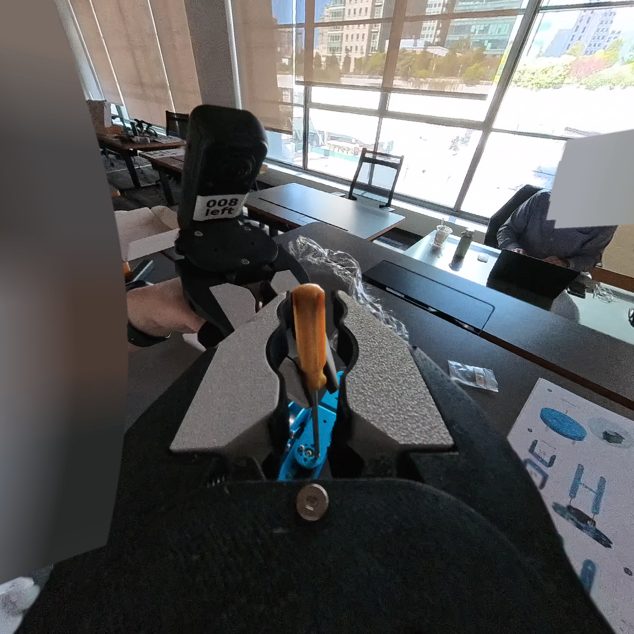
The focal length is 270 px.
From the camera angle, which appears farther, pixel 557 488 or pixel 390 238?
pixel 390 238

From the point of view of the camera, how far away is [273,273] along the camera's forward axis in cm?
21.4

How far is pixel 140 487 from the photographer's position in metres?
0.056

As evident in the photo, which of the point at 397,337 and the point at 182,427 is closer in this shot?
the point at 182,427

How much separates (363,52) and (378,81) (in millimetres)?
342

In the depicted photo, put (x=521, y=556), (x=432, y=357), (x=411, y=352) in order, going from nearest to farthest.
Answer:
1. (x=521, y=556)
2. (x=411, y=352)
3. (x=432, y=357)

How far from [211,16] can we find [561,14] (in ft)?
13.861

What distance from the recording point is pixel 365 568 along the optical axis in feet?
0.139

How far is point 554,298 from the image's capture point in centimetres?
132.4

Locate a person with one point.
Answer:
(548, 233)

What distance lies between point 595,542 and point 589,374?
258mm

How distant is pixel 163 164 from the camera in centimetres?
257.3

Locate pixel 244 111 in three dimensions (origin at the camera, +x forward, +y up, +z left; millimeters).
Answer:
(158, 122, 43)

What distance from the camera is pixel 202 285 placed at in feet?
0.593

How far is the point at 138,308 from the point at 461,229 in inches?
133.14

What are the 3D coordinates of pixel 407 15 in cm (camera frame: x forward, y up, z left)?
(263.7, 299.4, -90.2)

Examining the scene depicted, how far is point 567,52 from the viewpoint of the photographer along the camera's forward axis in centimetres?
215.7

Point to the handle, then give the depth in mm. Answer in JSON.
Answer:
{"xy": [309, 339], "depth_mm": 149}

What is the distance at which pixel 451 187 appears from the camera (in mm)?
3144
